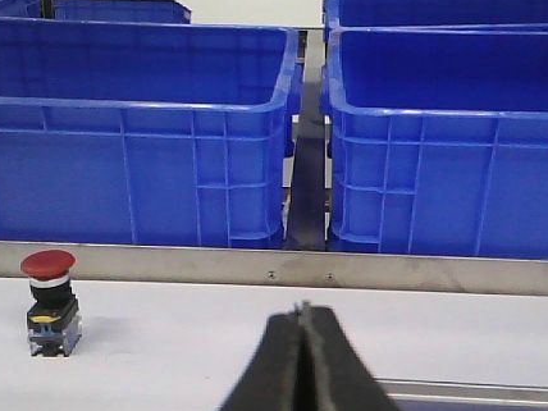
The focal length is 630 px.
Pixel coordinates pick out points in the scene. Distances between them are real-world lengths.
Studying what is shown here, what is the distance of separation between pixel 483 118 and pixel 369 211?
0.131 m

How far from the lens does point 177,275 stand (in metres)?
0.615

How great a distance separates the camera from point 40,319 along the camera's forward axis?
0.481 m

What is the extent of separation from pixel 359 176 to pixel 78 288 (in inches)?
11.12

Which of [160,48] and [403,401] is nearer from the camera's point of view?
[403,401]

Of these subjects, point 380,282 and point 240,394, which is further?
point 380,282

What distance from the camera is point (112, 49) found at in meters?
0.831

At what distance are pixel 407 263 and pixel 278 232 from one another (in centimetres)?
12.7

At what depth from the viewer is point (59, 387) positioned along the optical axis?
0.461 meters

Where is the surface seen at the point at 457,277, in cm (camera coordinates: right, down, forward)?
(17.3, 6.7, 59.3)

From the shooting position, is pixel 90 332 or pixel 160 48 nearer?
pixel 90 332

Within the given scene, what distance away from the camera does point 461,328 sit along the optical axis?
53.6cm

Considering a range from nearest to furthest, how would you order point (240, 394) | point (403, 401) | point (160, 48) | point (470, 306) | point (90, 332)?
point (240, 394) < point (403, 401) < point (90, 332) < point (470, 306) < point (160, 48)

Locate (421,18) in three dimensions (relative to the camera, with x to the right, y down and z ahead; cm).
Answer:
(25.3, -31.9, 106.4)

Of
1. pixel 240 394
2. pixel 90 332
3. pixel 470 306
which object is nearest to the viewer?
pixel 240 394

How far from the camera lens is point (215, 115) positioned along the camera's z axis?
545 mm

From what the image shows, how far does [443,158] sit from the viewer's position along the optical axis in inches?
21.60

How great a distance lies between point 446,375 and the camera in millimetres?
475

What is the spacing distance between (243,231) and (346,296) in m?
0.114

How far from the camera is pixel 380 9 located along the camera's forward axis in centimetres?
106.5

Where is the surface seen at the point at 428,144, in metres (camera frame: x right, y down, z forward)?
(0.134, -0.053, 0.542)

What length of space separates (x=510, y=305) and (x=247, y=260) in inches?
9.63

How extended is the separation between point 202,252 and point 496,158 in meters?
0.281
